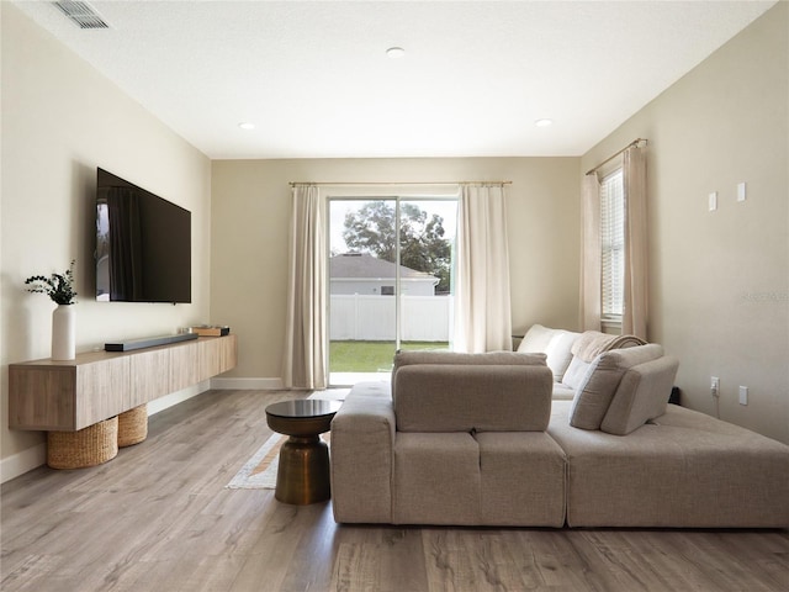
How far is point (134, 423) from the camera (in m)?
3.443
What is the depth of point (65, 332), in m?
2.895
